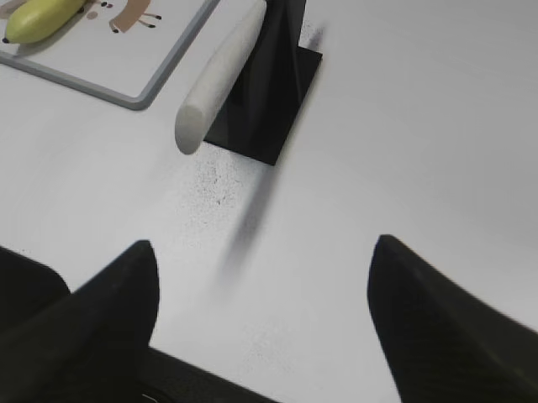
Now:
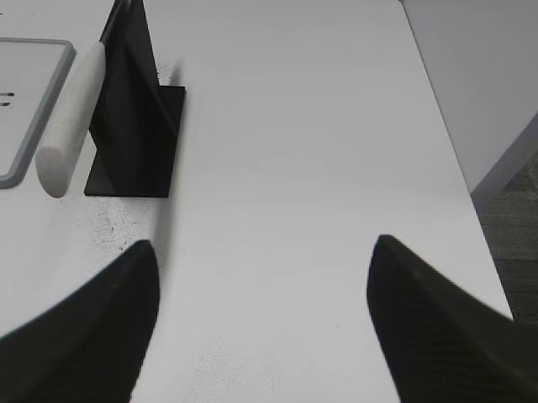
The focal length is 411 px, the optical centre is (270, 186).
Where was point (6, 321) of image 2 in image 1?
[106, 235]
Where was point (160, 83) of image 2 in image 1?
[300, 43]
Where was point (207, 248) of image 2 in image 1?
[297, 230]
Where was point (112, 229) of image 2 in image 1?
[215, 180]
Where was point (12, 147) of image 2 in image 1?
[148, 71]
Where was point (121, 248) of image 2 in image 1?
[219, 203]
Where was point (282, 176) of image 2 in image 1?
[394, 180]
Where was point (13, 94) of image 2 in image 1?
[160, 17]
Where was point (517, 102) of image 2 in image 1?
out of view
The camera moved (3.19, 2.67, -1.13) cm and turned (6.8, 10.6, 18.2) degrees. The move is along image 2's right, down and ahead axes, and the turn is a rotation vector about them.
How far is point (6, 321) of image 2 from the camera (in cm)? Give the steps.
Same point in image 1: (106, 235)
Lens distortion: small
With the camera's turn undone = (106, 235) rotated by (-6.8, -10.6, -18.2) degrees = (40, 361)
Parallax in y = 361 - 321 = 40 px
Pixels from centre = 361 - 186 = 175 px
Depth = (focal length × move down - pixels from centre × move ahead) / parallax = (411 × 2.67 - 175 × (-1.13)) / 40 = (1097.37 - (-197.75)) / 40 = 1295.12 / 40 = 32.4 cm
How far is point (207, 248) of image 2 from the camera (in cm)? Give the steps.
Same point in image 1: (297, 230)
Lens distortion: small
With the camera's turn undone = (297, 230) rotated by (-6.8, -10.6, -18.2) degrees = (242, 281)
Parallax in x = 242 - 207 = 35 px
Pixels from centre = 242 - 270 = -28 px
Depth = (focal length × move right - pixels from centre × move ahead) / parallax = (411 × 3.19 - (-28) × (-1.13)) / 35 = (1311.09 - 31.64) / 35 = 1279.45 / 35 = 36.6 cm
